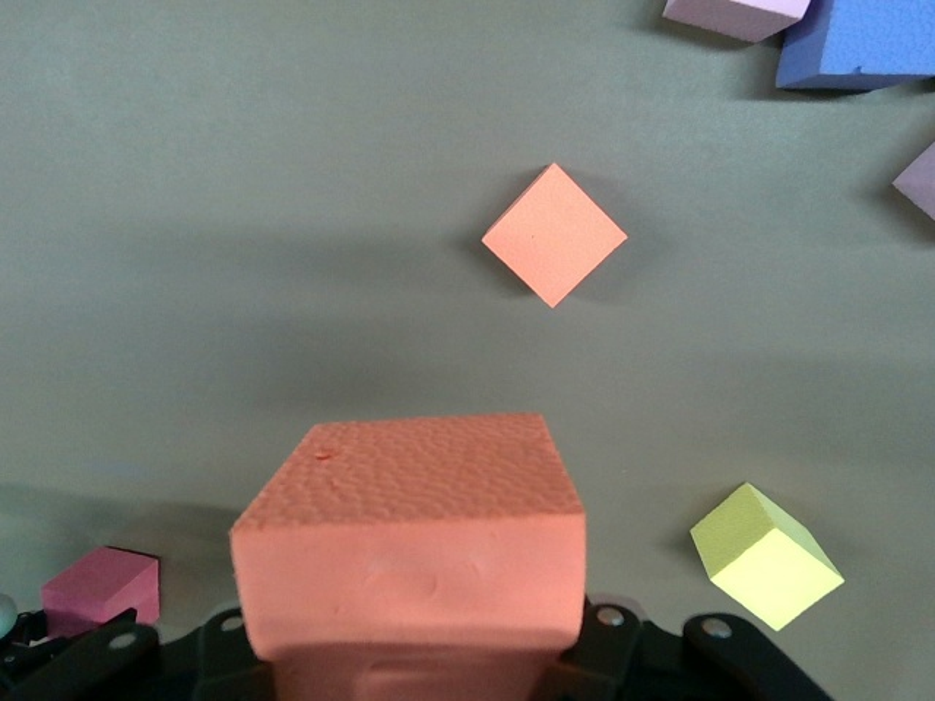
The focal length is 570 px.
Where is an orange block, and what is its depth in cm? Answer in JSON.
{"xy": [552, 234], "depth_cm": 32.0}
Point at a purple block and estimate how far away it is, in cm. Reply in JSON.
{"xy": [738, 22], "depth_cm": 30.7}
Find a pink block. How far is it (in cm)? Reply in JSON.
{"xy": [111, 580], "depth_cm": 46.5}
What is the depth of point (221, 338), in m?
0.428
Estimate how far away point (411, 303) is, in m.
0.404
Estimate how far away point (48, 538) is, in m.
0.515
